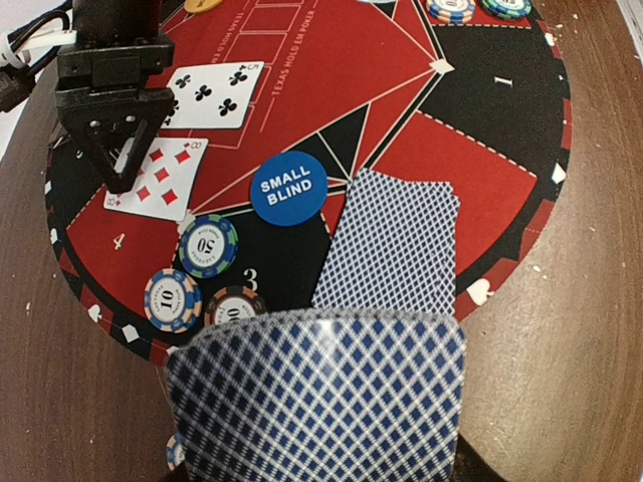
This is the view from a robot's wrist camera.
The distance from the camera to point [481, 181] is 18.5 centimeters.
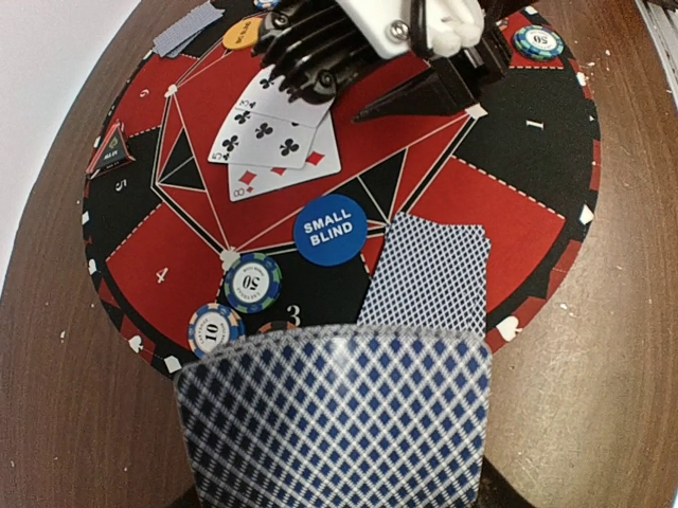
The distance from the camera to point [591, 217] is 19.9 centimeters.
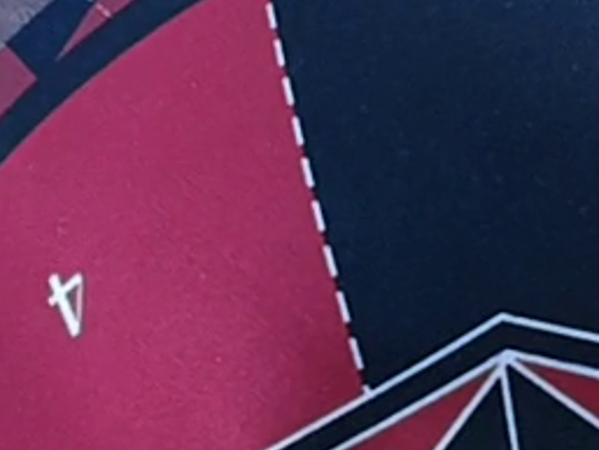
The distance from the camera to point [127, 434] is 14.0 centimeters.
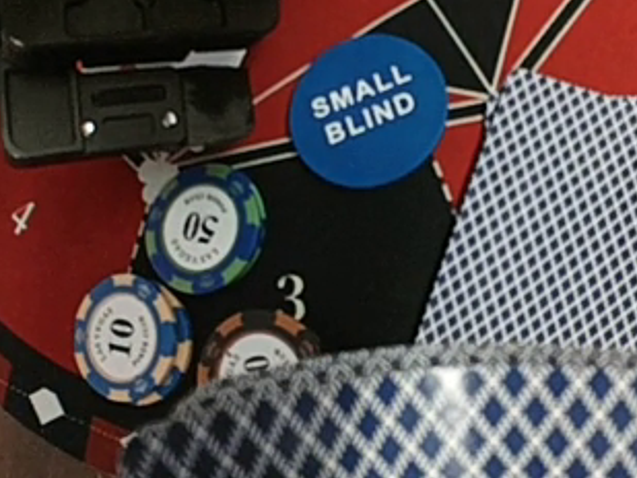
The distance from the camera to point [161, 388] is 20.8 centimeters.
